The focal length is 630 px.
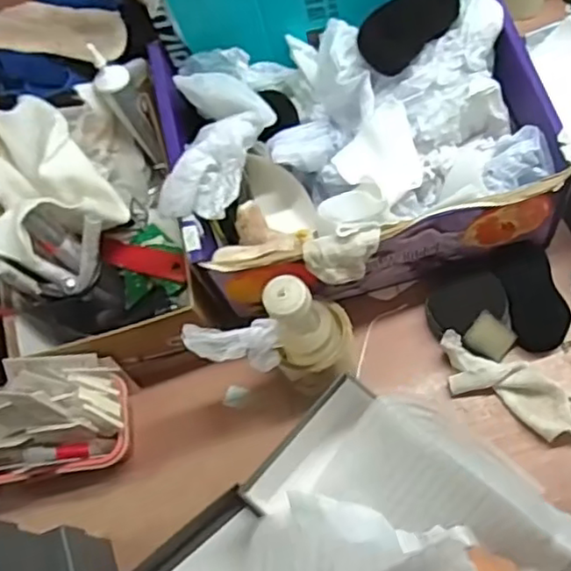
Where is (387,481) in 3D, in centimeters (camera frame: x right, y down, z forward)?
(10.3, 19.8, 59.9)

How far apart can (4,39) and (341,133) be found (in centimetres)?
38.9

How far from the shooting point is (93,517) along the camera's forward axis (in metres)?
0.719

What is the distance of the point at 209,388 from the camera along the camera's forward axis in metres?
0.745

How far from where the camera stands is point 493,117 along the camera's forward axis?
0.688m

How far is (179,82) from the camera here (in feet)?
2.455

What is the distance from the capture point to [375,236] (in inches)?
24.75

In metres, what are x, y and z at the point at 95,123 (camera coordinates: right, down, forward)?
(-0.190, -0.166, 0.782)

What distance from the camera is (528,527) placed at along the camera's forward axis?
50.6cm

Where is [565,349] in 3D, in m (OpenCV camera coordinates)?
(0.326, 0.074, 0.672)

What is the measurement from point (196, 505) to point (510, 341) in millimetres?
394

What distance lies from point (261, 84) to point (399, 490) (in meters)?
0.477

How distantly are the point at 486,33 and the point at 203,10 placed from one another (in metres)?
0.308

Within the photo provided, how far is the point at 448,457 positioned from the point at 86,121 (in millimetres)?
530

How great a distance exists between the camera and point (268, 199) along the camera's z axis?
753 mm

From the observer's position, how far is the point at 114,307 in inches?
30.51

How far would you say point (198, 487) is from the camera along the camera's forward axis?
2.329 ft
